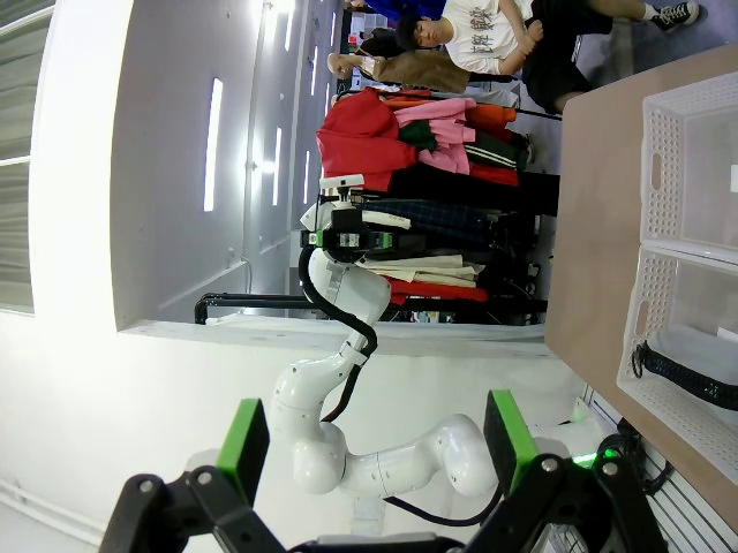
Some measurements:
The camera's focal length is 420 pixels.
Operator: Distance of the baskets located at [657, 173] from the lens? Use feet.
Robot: 1.6 feet from the camera.
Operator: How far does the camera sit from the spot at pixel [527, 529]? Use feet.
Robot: About 0.3 feet from the camera.
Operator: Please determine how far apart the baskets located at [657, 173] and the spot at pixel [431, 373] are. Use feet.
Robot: Roughly 5.1 feet in a straight line.
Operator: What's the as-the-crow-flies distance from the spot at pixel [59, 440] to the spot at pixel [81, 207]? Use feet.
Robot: It comes to 4.7 feet.
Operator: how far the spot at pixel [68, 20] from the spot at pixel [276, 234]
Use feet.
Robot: That's roughly 12.2 feet.
